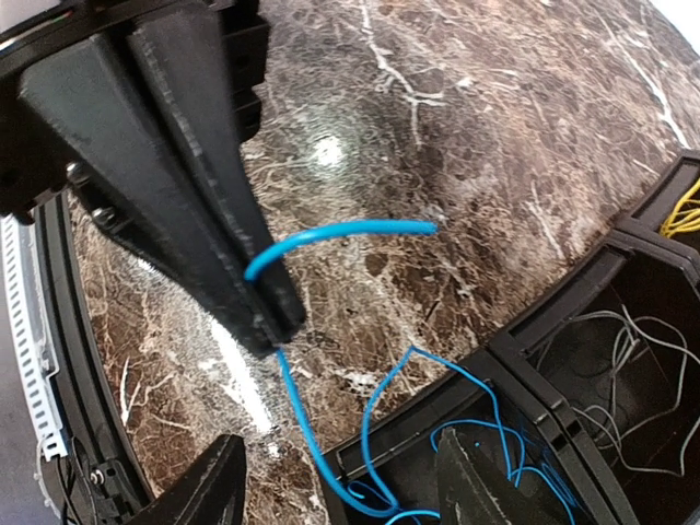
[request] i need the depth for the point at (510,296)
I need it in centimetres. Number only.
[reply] 23.4
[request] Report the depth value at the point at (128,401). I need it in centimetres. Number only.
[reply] 25.7
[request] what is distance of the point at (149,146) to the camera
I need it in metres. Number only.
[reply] 0.063
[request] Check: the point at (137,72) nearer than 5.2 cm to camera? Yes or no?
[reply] no
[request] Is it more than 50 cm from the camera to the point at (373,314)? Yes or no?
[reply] no
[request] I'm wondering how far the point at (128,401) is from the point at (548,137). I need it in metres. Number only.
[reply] 0.397
